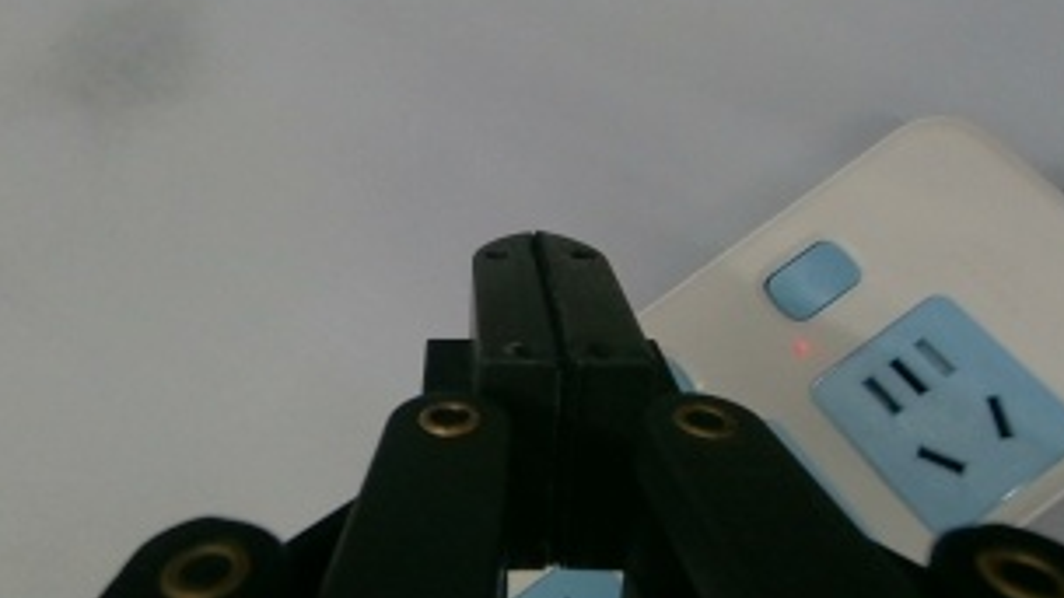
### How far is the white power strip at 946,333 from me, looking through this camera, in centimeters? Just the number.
14.5

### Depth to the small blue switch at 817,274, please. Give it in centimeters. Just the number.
15.5

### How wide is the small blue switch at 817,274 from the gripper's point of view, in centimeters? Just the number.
1.1

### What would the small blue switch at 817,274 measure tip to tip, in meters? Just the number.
0.018

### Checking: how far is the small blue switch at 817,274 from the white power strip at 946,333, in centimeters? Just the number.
2.5

